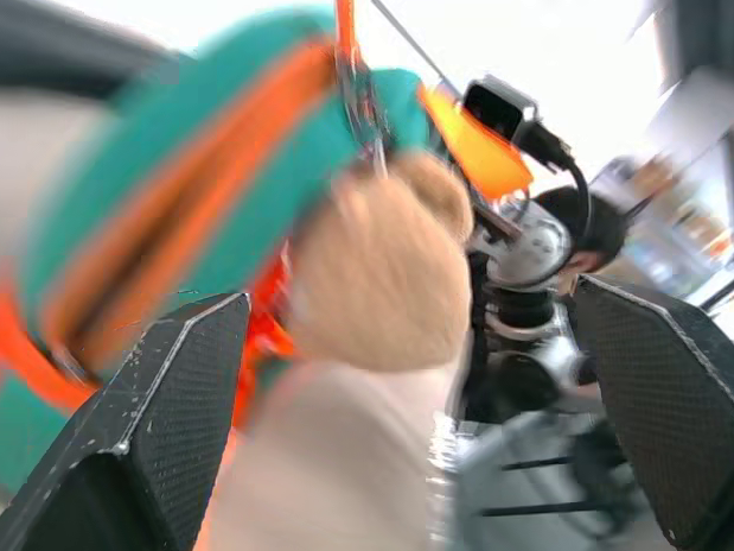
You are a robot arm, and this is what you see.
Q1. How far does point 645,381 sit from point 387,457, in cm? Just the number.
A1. 37.4

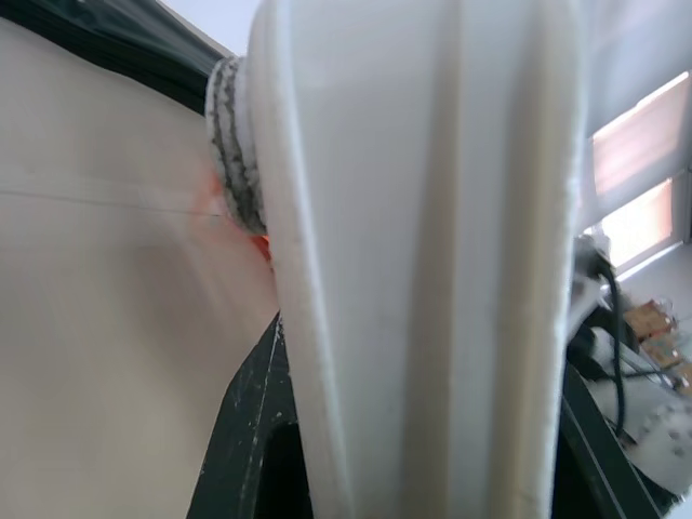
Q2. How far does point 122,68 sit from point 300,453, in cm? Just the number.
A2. 45.2

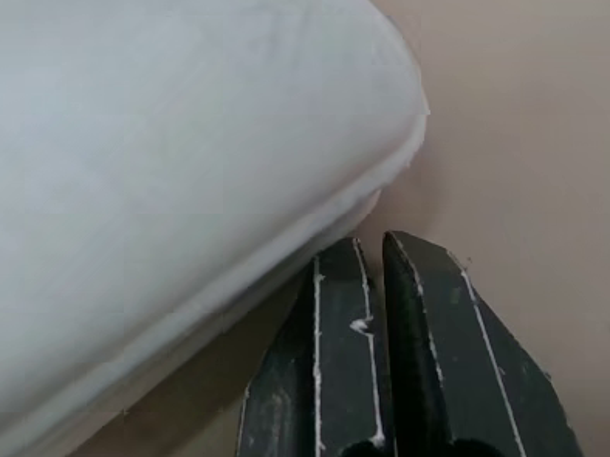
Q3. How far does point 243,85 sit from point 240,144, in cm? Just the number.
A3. 0.8

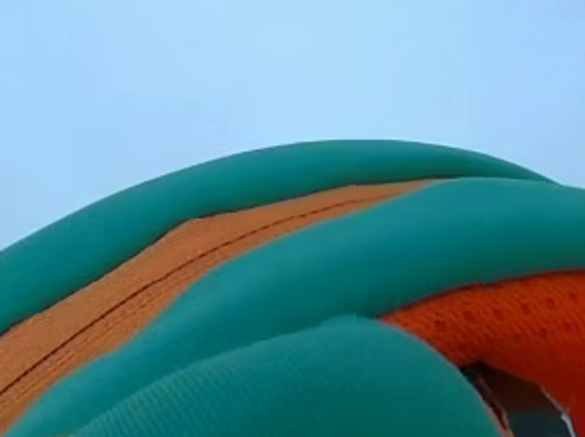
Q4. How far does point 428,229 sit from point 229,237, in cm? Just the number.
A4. 4.2

